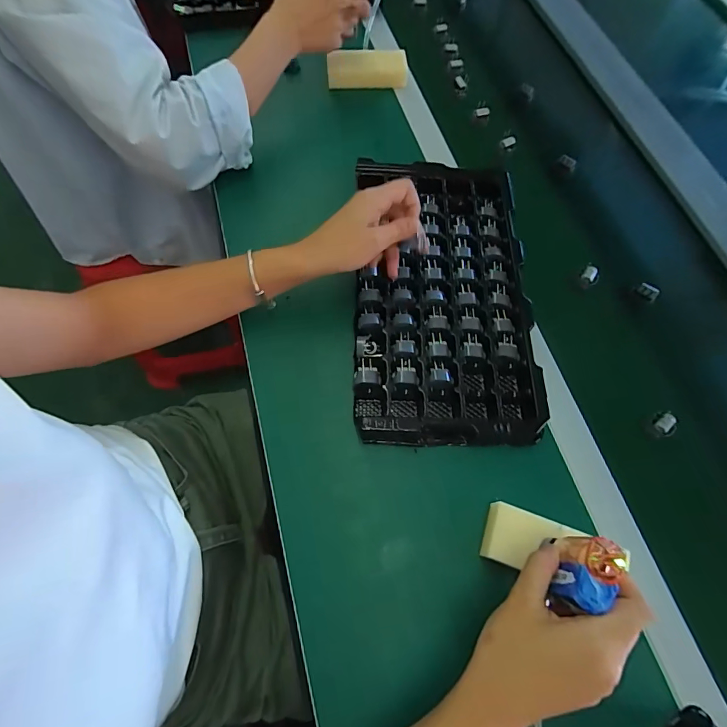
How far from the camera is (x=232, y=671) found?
0.449m

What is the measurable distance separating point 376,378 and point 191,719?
0.424 m

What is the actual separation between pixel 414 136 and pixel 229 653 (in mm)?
769

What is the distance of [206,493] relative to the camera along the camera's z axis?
1.527 feet

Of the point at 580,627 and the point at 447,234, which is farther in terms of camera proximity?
the point at 447,234

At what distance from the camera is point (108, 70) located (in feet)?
1.324

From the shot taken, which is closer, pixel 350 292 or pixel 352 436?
pixel 352 436

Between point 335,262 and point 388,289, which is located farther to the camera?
point 388,289

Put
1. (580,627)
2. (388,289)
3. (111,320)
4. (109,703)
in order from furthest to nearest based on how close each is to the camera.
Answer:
(388,289)
(111,320)
(580,627)
(109,703)

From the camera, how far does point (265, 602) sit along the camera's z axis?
498 millimetres

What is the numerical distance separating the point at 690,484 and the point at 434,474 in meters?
0.732

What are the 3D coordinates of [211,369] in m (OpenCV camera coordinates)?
(-0.418, 0.016, 1.112)

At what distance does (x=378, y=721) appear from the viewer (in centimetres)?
31.8

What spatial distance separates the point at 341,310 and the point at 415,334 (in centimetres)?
9.0

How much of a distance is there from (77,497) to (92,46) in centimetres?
42.6

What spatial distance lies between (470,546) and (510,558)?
3.9cm

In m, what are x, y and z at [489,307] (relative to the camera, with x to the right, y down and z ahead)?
(0.143, -0.064, 0.457)

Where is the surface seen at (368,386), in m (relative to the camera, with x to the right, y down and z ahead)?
(0.006, 0.024, 0.423)

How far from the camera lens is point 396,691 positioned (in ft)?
1.071

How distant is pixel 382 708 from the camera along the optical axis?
0.322 metres

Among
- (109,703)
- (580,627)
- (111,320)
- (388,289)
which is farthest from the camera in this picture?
(388,289)

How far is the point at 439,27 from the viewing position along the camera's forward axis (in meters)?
0.672

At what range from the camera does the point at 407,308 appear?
454 mm
